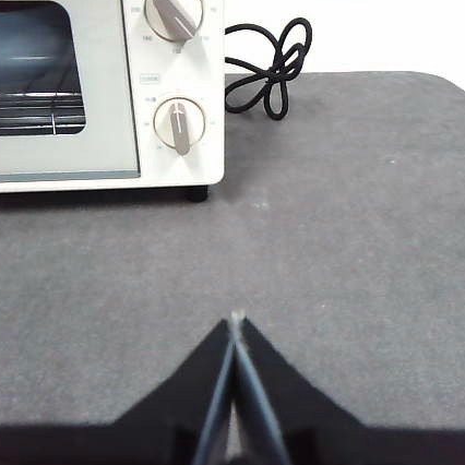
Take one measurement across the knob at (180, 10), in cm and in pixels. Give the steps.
Actual size ≈ 3.5 cm
Opposite edges: (145, 10), (202, 10)
Size in pixels = 202 − 145 = 57 px
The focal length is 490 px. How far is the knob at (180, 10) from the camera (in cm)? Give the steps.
Distance = focal length × actual size / size in pixels = 490 × 3.5 / 57 = 30.1 cm
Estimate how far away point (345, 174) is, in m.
0.47
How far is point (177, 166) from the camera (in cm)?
37.1
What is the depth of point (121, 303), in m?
0.31
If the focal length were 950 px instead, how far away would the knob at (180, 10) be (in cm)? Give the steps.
Distance = focal length × actual size / size in pixels = 950 × 3.5 / 57 = 58.3 cm
